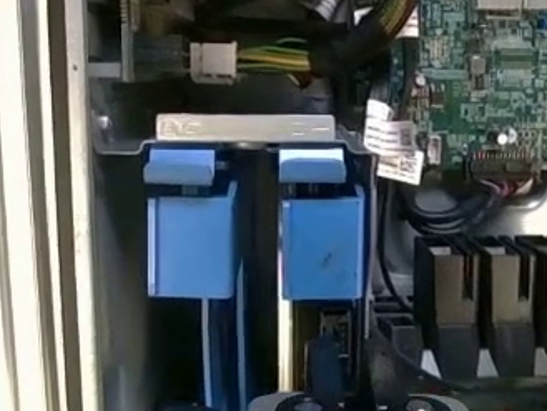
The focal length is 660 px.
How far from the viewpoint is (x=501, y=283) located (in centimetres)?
23.5

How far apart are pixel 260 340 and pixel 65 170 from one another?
0.096m

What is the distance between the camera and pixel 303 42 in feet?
0.763

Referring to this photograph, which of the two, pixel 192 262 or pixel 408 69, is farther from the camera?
pixel 408 69

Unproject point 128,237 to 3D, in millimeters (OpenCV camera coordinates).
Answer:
(-41, 9, 189)

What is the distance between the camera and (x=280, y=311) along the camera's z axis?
17.8 cm

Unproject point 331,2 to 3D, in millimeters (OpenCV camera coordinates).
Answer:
(26, -92, 291)

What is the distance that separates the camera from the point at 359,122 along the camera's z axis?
251 mm

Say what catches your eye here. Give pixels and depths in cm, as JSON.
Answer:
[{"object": "disk", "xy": [321, 243], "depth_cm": 16.8}]

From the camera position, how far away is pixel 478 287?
237 mm

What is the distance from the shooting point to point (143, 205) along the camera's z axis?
19.5 centimetres

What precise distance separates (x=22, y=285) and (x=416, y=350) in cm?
21.1

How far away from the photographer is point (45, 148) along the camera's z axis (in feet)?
1.084

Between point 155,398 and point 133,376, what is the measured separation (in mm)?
33

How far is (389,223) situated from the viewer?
0.312 m

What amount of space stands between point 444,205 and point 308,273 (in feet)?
0.523

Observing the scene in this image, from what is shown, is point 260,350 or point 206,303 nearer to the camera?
point 206,303

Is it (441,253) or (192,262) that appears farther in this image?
(441,253)
